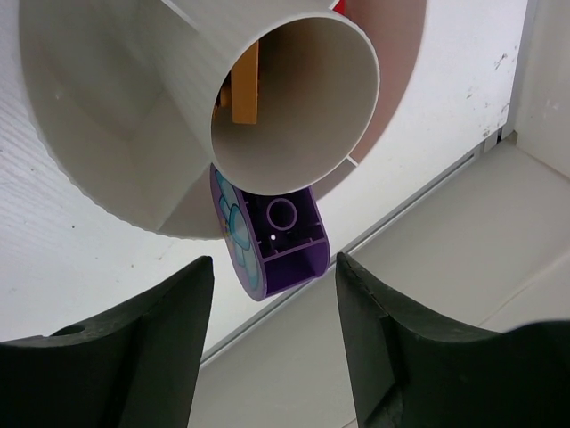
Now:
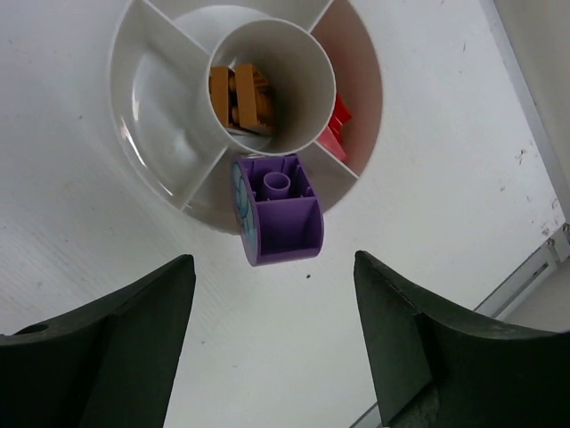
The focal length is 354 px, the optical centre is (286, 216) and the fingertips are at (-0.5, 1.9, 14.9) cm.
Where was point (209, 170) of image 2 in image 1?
[189, 187]
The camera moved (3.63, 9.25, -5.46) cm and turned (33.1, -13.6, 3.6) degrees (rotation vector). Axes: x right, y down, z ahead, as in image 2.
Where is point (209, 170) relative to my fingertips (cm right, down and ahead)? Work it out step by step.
Match in image 1: (189, 187)
Lens distortion: small
Without the rotation = (189, 187) rotated by (-33.1, 13.6, -3.6) degrees = (276, 410)
Shift in y = 410 - 170 = 240 px
Pixels from centre = 410 - 216 = 194 px
Depth = (focal length · move down - pixels from centre · move ahead) / shift = (354 · 9.25 - 194 · (-5.46)) / 240 = (3274.5 - (-1059.24)) / 240 = 4333.74 / 240 = 18.1 cm
Right of the camera = (x - centre x) · depth / focal length = (209 - 286) · 18.1 / 354 = -3.9 cm
Down from the camera = (y - centre y) · depth / focal length = (170 - 216) · 18.1 / 354 = -2.4 cm
Offset = (right, down, depth) - fingertips = (-3.9, -2.4, 18.1) - (-0.5, 1.9, 14.9) = (-3.4, -4.3, 3.2) cm
If I closed now, would that point be between the fingertips? no
